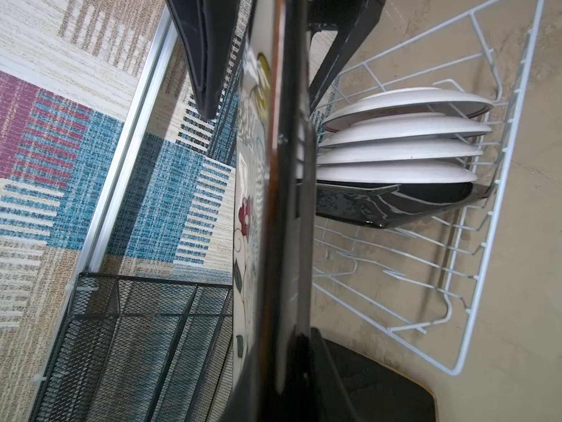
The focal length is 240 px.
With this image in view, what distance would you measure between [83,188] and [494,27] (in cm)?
66.5

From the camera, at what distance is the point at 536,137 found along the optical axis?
0.846 ft

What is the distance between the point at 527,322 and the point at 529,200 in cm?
12.1

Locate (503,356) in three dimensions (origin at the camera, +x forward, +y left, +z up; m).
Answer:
(0.244, -0.233, -0.142)

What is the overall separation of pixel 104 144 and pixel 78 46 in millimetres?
141

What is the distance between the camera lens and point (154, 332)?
501 mm

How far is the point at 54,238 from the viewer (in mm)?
397

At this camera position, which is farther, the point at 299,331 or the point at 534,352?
the point at 534,352

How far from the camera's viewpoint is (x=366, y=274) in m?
0.40

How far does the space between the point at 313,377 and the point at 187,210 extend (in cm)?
47.1

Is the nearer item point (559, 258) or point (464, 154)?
point (464, 154)

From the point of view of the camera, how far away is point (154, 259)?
1.575 feet

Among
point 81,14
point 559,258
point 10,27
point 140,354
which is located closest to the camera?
point 559,258

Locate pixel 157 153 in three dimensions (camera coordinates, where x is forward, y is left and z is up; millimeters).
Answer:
(454, 228, 100)

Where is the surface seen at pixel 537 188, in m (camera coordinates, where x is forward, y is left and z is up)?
(0.248, -0.281, 0.023)

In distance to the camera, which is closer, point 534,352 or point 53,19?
point 534,352

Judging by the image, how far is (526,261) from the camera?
0.802 ft

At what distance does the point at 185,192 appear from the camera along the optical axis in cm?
49.0

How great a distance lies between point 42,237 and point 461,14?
73.9 centimetres

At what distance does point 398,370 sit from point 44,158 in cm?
58.8

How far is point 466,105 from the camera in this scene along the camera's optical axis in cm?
22.3

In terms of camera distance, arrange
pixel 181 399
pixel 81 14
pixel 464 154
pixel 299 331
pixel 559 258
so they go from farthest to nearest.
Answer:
1. pixel 181 399
2. pixel 81 14
3. pixel 559 258
4. pixel 464 154
5. pixel 299 331

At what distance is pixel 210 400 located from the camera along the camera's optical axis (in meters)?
0.56
